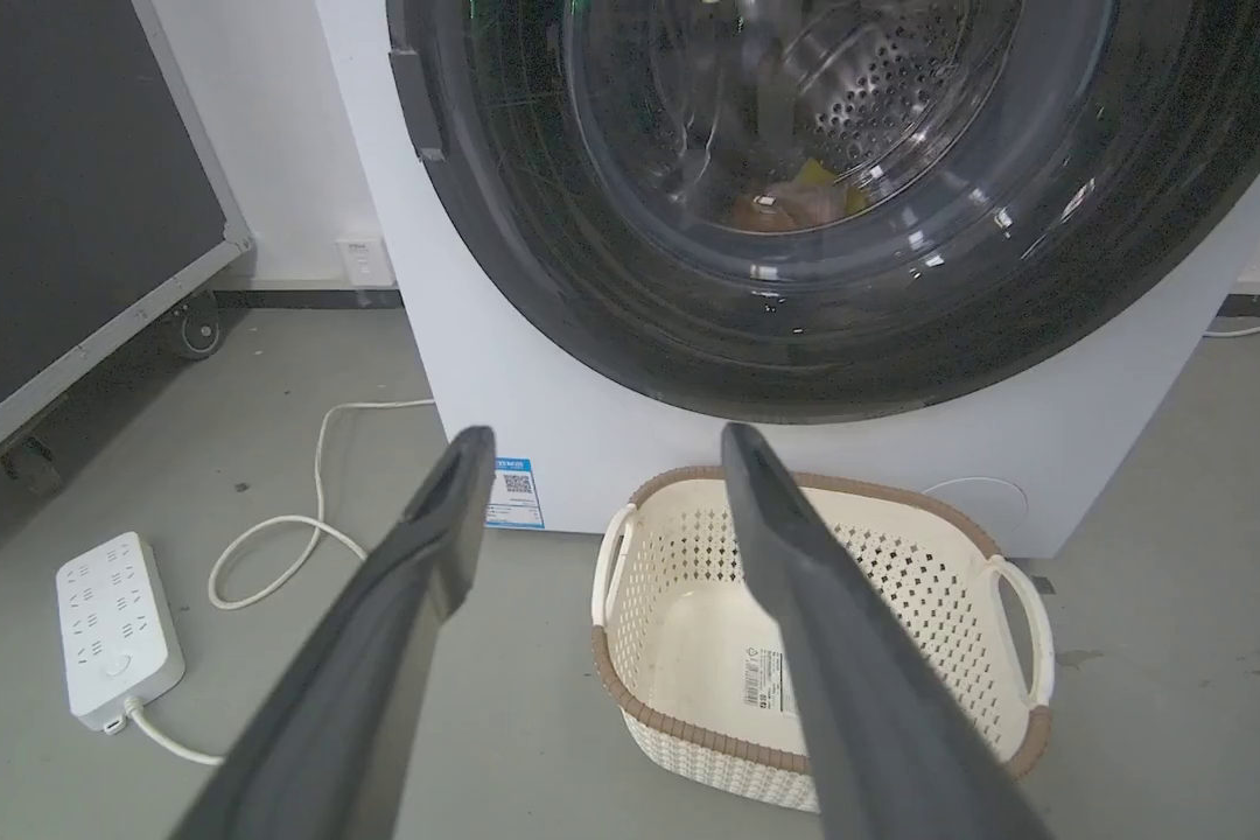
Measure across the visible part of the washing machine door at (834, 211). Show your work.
Real size: about 46.8 cm
Edges: (447, 211), (1227, 211)
Size in pixels = 1227 - 447 = 780 px
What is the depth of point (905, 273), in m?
0.395
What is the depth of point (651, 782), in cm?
46.6
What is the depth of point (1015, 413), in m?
0.459
